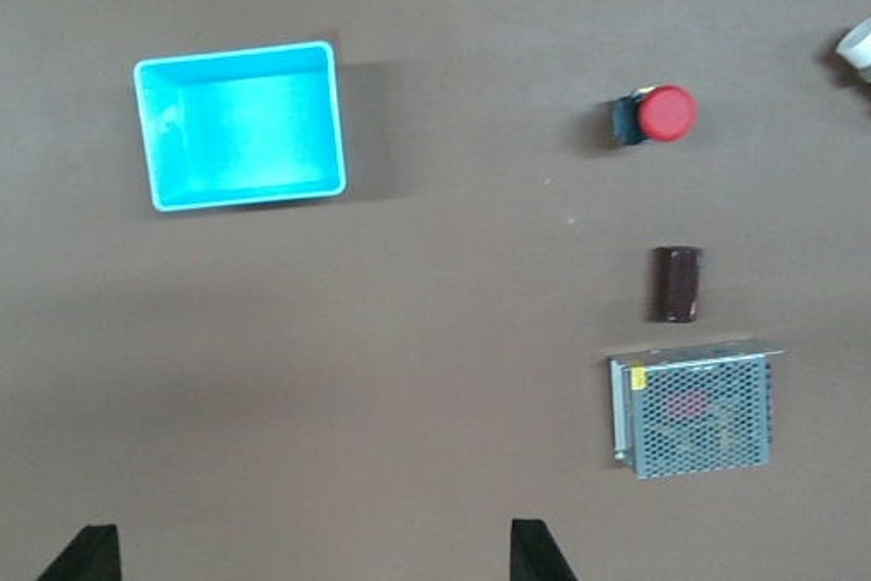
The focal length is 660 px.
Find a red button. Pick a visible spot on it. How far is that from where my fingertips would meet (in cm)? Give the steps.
Where the fingertips would meet: pixel (319, 538), depth ≈ 16.4 cm
Red button: pixel (668, 110), depth ≈ 46.4 cm
Ahead = object depth - fingertip depth = 46.4 - 16.4 = 30.0 cm
Right of the fingertips ≈ 22.8 cm
Down from the fingertips ≈ -18.7 cm
Total distance = √(ahead² + right² + down²) = √(30.0² + 22.8² + (-18.7)²) = 42.1 cm
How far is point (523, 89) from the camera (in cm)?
53.7
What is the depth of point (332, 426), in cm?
59.7
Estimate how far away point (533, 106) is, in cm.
53.9
